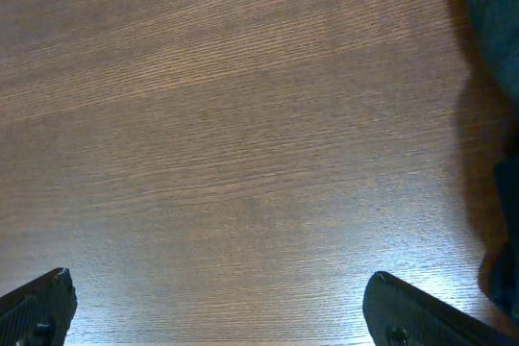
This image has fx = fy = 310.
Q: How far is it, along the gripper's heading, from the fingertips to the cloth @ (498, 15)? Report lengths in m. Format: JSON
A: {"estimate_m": 0.175}
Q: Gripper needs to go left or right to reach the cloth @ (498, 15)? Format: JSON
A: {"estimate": "right"}
